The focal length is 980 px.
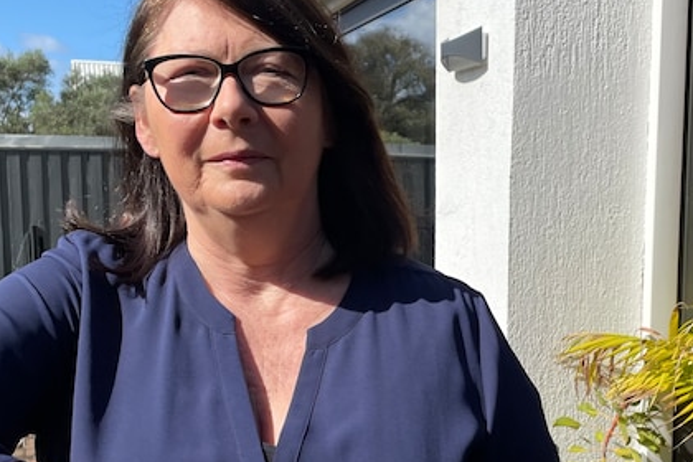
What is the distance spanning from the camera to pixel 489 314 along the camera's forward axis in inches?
47.0

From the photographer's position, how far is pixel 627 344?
292 centimetres

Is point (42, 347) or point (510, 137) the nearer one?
point (42, 347)

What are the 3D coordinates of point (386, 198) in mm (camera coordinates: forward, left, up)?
(1283, -53, 41)

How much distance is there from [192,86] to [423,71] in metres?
3.27

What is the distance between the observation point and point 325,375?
3.53 feet

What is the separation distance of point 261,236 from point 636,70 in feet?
7.60

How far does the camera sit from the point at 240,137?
110 centimetres

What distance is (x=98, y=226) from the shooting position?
1234mm

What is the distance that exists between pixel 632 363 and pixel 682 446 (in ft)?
1.42

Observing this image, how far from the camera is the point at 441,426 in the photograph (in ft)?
3.42

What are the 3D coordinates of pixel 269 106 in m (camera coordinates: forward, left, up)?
(1.12, 0.08, 0.14)

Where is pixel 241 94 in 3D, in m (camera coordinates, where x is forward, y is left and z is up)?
(1.11, 0.11, 0.15)

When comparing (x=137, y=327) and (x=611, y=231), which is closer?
(x=137, y=327)

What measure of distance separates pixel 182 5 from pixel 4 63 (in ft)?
167

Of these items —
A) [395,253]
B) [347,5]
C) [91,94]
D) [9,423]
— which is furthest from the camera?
[91,94]

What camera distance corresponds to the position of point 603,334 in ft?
10.2

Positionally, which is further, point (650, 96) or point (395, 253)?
point (650, 96)

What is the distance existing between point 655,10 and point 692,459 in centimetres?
147

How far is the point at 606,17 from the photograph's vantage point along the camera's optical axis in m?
3.13

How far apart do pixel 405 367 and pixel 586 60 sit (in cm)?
227

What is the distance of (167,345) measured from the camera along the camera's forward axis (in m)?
1.09

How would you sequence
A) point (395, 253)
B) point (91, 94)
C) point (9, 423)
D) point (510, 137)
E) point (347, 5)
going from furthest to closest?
1. point (91, 94)
2. point (347, 5)
3. point (510, 137)
4. point (395, 253)
5. point (9, 423)
